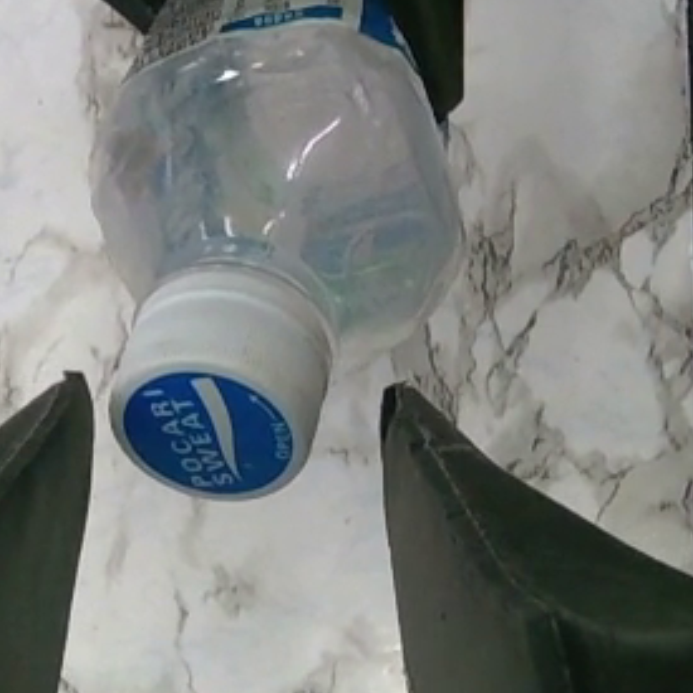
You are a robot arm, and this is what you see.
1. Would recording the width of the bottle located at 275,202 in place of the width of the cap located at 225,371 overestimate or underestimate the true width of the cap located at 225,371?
overestimate
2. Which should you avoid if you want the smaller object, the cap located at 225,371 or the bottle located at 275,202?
the bottle
